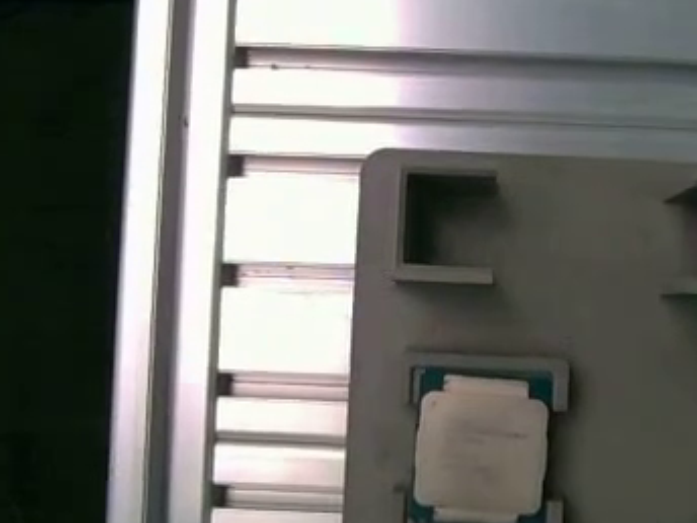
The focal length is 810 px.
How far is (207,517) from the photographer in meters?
0.299

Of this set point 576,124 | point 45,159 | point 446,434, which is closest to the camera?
point 446,434

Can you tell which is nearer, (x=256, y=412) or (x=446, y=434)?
(x=446, y=434)

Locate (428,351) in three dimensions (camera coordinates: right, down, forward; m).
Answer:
(0.029, 0.032, 0.282)

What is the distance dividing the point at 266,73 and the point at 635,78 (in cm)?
13.6

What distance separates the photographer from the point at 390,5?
0.297 metres

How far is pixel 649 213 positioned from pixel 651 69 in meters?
0.055

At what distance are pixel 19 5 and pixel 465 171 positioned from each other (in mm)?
1105

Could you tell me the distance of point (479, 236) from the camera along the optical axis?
282 millimetres

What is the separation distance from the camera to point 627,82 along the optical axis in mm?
285

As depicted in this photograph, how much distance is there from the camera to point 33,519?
1180 millimetres

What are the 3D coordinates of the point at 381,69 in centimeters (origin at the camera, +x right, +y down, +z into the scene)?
(1.3, -7.1, 29.8)

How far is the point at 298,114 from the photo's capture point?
0.988ft

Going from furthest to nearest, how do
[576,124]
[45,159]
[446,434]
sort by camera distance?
[45,159]
[576,124]
[446,434]

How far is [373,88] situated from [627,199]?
0.101m

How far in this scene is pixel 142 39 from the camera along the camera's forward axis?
1.010 ft

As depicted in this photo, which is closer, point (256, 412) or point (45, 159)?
point (256, 412)

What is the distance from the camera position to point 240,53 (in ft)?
1.005

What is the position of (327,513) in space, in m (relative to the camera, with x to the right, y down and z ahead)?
(-0.007, 0.091, 0.292)

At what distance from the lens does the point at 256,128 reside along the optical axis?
0.303 m

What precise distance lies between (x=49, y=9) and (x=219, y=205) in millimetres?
1034
